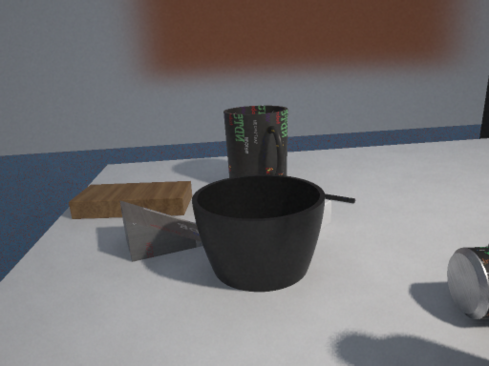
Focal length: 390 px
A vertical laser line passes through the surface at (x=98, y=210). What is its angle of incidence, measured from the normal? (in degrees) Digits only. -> 90
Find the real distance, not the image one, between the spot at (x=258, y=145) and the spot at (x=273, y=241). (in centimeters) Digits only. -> 26.0
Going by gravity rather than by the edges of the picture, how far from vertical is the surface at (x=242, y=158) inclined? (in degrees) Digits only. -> 1
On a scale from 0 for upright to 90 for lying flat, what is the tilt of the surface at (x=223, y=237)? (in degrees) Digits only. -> 7
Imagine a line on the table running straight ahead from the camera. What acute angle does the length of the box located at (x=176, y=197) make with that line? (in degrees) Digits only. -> 88
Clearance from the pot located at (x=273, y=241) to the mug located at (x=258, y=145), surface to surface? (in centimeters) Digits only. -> 10.9
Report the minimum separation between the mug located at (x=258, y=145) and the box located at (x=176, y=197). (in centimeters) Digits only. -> 6.3
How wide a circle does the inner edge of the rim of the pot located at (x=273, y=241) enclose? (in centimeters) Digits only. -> 11.4
